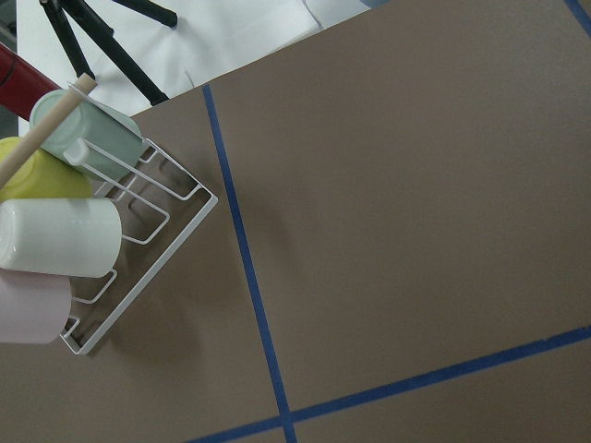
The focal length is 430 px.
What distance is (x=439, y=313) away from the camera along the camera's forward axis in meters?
0.385

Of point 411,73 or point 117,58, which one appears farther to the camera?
point 117,58

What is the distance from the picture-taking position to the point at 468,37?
0.454m

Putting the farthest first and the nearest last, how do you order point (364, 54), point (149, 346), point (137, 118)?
1. point (137, 118)
2. point (364, 54)
3. point (149, 346)

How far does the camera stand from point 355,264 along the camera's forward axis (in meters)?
0.418

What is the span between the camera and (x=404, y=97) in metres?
0.455

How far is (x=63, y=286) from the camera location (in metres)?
0.385

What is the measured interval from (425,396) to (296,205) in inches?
8.57

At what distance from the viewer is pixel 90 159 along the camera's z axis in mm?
376

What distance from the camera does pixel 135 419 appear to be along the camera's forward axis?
0.434m

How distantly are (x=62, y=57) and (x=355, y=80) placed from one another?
0.586 meters

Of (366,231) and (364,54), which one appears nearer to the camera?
(366,231)

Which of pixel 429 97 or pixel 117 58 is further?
pixel 117 58

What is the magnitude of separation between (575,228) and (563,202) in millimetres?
25

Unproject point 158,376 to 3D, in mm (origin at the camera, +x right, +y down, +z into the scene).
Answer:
(-141, 156, 441)

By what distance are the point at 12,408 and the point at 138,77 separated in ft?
1.462

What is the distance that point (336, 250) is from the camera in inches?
16.81

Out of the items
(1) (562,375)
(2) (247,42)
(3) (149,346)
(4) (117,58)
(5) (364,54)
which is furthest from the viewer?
(2) (247,42)

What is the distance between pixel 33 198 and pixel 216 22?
0.465 meters

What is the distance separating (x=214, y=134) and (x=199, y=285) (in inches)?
7.05

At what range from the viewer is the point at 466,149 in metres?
0.420

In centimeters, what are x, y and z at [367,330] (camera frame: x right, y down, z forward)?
(6.6, 9.9, 39.7)

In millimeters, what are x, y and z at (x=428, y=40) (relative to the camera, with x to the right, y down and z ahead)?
(144, -200, 466)
